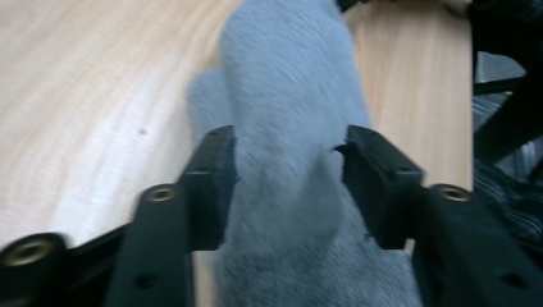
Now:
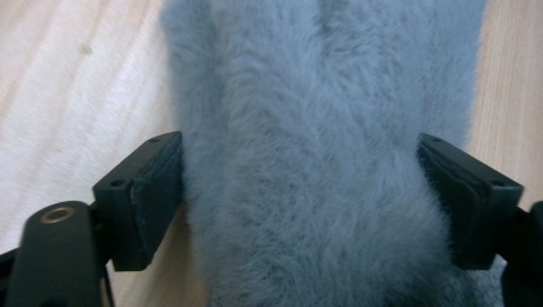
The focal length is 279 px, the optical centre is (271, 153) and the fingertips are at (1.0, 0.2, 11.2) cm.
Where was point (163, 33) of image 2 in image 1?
[190, 105]
